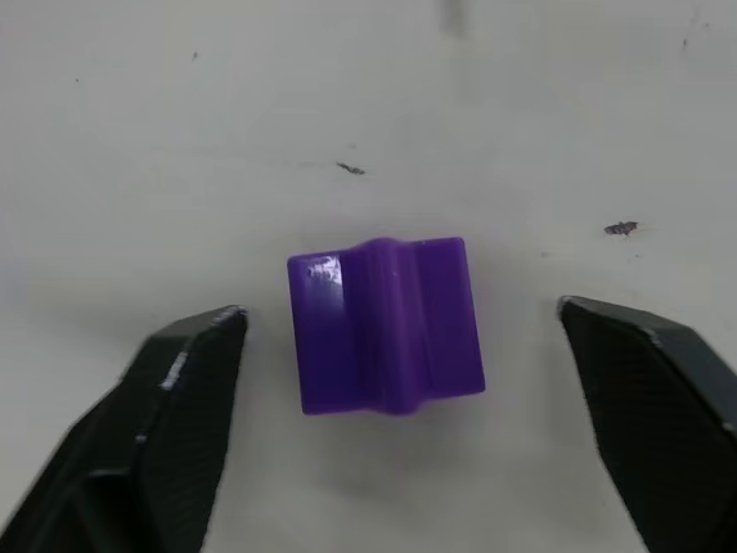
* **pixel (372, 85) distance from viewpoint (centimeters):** 11.4
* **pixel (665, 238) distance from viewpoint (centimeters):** 11.5
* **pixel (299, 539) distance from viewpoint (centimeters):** 9.8
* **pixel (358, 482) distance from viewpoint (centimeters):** 10.2
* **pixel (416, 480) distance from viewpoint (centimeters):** 10.3
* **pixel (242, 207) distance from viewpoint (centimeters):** 10.9
